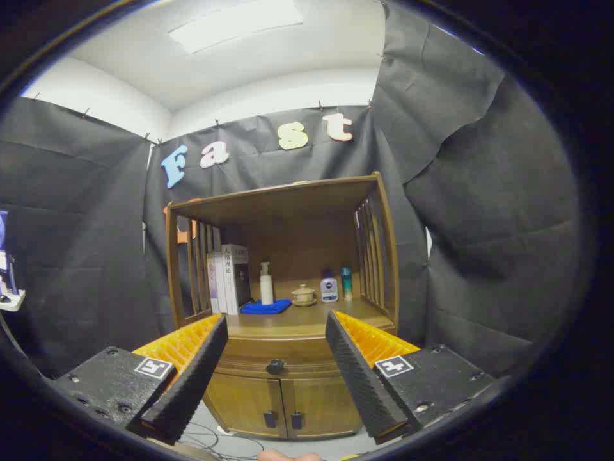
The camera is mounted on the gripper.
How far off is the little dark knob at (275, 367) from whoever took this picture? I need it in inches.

about 13.6in

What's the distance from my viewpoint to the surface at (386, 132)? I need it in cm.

about 115.1cm

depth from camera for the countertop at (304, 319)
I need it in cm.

about 53.0cm

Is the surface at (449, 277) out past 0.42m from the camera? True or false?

true

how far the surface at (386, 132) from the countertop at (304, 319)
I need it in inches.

about 51.9in

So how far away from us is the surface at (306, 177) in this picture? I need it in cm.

about 122.9cm

